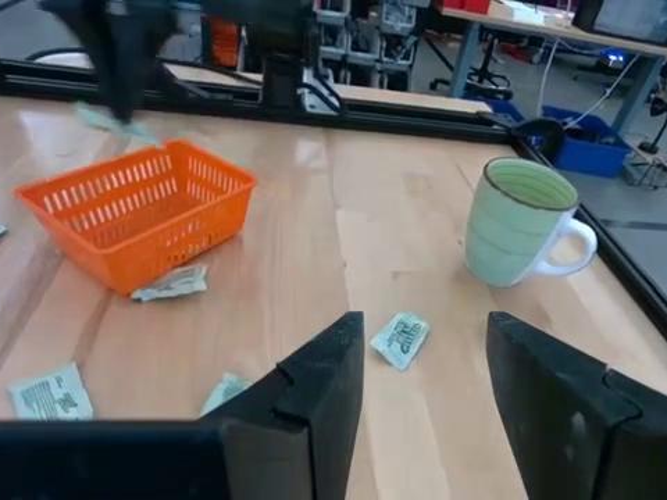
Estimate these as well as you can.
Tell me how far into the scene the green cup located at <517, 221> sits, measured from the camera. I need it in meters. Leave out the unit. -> 0.366
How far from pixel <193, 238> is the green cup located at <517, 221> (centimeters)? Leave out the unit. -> 27.2
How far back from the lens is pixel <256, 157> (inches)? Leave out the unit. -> 22.2
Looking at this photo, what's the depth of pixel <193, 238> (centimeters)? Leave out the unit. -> 39.1
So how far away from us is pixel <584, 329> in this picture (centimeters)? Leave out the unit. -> 39.4
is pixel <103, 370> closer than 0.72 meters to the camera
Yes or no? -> yes
